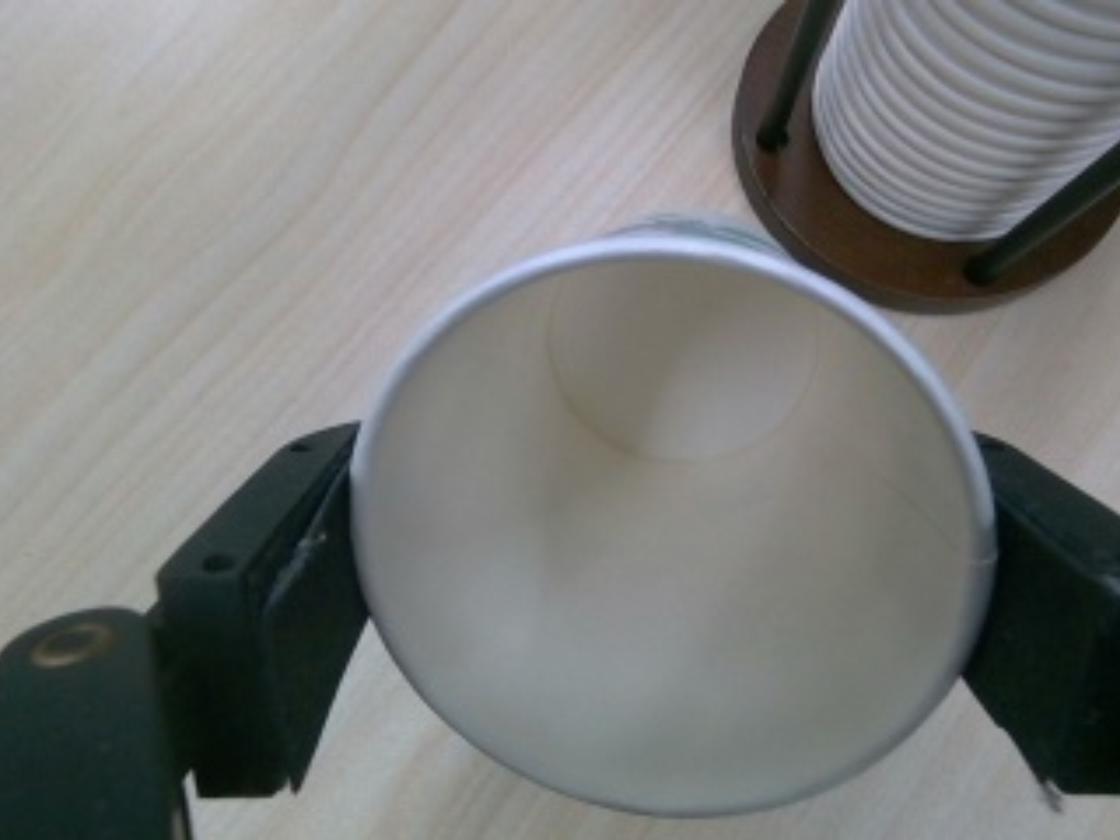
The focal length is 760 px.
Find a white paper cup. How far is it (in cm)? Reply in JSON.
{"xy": [673, 530], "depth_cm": 11.9}
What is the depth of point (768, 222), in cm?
20.6
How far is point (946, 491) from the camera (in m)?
0.080
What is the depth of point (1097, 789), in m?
0.068
